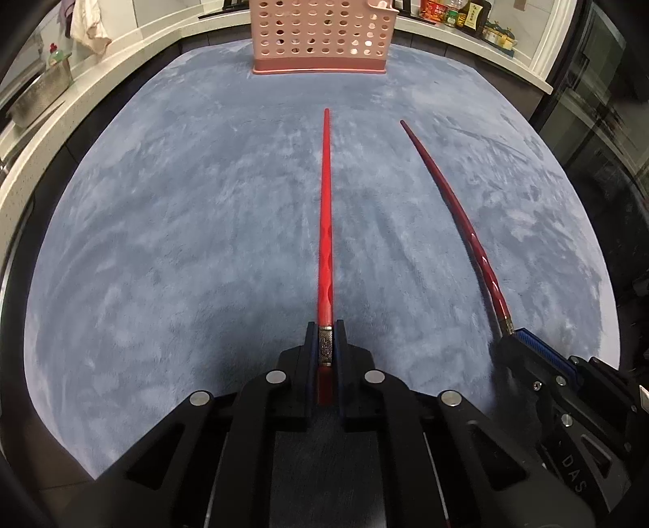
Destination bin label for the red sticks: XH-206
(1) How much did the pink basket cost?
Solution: Can't tell from the photo
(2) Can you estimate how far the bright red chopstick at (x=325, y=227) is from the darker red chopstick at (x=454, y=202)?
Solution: 10.0cm.
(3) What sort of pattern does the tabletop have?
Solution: Mottled, cloudy blue-grey patches
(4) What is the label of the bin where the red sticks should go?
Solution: The red sticks should go in bin XH-206.
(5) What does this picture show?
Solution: Two black grippers, each with a thin red stick, are over a mottled blue-grey surface, with a pink basket at the far edge.
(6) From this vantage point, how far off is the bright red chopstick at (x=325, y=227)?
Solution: 15.2cm.
